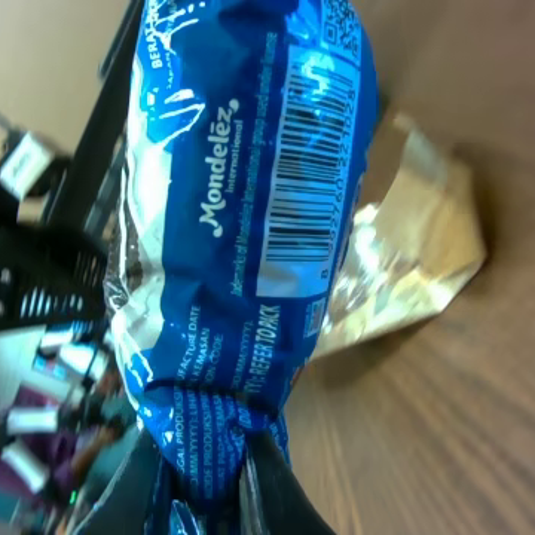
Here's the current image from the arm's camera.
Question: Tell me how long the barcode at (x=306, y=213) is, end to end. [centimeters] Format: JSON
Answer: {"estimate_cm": 3.7}

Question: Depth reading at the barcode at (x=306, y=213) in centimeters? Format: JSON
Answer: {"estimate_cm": 7.6}

